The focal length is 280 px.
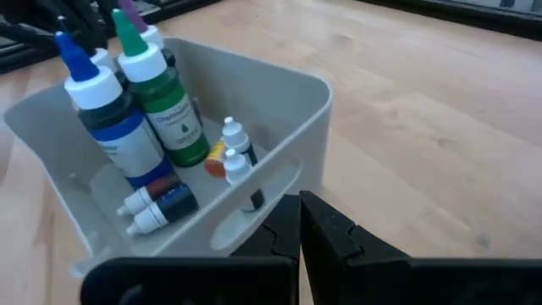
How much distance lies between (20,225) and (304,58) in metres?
0.33

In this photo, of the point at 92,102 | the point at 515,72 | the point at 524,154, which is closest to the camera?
the point at 92,102

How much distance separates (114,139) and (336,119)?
0.18m

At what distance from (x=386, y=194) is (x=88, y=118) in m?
0.20

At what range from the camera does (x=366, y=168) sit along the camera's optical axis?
0.21 meters

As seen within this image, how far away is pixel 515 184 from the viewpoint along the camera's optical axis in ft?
0.59

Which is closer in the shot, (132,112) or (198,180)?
(132,112)

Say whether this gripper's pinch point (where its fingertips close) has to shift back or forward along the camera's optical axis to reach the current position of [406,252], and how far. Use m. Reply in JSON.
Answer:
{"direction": "forward", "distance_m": 0.050}

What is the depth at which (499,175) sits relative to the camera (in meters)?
0.18

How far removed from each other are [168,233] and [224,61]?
0.13m

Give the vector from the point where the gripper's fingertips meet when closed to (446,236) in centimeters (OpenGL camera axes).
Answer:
(9.3, -3.1, -5.2)

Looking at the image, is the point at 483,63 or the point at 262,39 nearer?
the point at 483,63

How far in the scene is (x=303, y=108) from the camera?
0.590 feet

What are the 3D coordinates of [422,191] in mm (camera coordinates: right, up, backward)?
(102, -26, -186)

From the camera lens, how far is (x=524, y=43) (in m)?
0.30

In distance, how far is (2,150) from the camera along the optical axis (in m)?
0.31

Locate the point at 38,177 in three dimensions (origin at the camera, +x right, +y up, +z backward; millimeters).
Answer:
(-226, -23, -262)

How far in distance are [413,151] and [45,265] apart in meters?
0.28

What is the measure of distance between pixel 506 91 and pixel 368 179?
0.17 m

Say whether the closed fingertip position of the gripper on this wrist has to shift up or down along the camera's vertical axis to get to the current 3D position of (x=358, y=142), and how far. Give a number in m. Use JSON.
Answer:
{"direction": "up", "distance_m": 0.027}

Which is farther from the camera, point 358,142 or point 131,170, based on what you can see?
point 358,142

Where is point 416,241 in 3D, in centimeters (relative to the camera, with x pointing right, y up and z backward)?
(8.5, -5.3, -16.2)

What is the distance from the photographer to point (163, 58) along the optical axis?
189 mm

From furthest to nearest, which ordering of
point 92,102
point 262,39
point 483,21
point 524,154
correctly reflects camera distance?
point 262,39
point 483,21
point 524,154
point 92,102

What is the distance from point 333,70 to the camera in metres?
0.32

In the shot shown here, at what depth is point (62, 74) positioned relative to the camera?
0.45m

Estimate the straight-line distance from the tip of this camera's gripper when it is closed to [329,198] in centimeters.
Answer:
9.1
